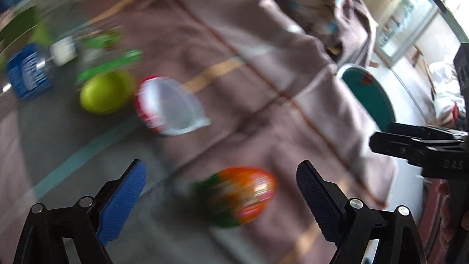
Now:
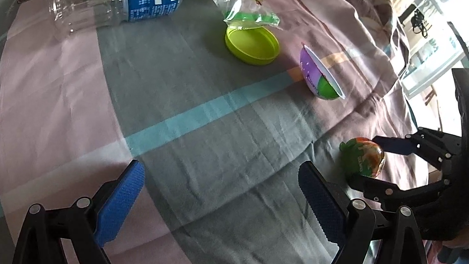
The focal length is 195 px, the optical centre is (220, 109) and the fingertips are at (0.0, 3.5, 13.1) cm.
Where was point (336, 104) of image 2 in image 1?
[199, 133]
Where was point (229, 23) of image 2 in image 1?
[84, 82]
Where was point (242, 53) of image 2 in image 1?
[93, 108]
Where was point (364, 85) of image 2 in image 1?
[259, 92]
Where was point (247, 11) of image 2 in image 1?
[97, 64]
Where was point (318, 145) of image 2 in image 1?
[167, 185]
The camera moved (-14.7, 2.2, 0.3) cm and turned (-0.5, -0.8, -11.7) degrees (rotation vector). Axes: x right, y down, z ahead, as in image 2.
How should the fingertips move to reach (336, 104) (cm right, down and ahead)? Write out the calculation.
In image 1: (199, 133)
Lens distortion: too large to triangulate
Depth by eye ≈ 18.5 cm
Right of the camera ≈ 12.6 cm
Down from the camera ≈ -0.5 cm
From the fingertips = (right, down, depth) − fingertips = (12.6, -0.5, 18.5) − (0.0, 3.5, 13.1) = (12.6, -4.0, 5.4) cm
Would closing now pinch that exact spot? no
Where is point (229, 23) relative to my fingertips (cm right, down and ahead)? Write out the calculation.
In image 1: (84, 82)
Lens distortion: too large to triangulate
Depth by eye ≈ 17.2 cm
Right of the camera ≈ 0.9 cm
Down from the camera ≈ -8.2 cm
From the fingertips = (right, down, depth) − fingertips = (0.9, -8.2, 17.2) − (0.0, 3.5, 13.1) = (0.9, -11.7, 4.1) cm
Would closing now pinch that exact spot? no
